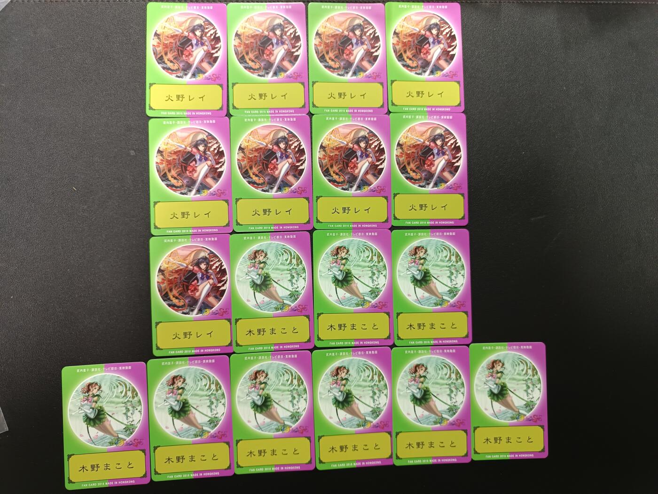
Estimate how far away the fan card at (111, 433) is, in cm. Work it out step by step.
Opposite edges: (105, 364), (105, 487)
True size ≈ 8.9 cm
Apparent size = 487 - 364 = 123 px
Focal length ≈ 460 px
Distance = focal length · true size / apparent size = 460 · 8.9 / 123 = 33.3 cm
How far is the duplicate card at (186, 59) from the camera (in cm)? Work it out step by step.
Opposite edges: (186, 2), (186, 116)
True size ≈ 8.7 cm
Apparent size = 116 - 2 = 114 px
Distance = focal length · true size / apparent size = 460 · 8.7 / 114 = 35.1 cm
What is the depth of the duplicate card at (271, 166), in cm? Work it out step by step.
Opposite edges: (271, 115), (271, 231)
True size ≈ 8.7 cm
Apparent size = 231 - 115 = 116 px
Distance = focal length · true size / apparent size = 460 · 8.7 / 116 = 34.5 cm
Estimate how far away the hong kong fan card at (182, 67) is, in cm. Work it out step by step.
Opposite edges: (186, 3), (186, 116)
True size ≈ 8.6 cm
Apparent size = 116 - 3 = 113 px
Distance = focal length · true size / apparent size = 460 · 8.6 / 113 = 35.0 cm
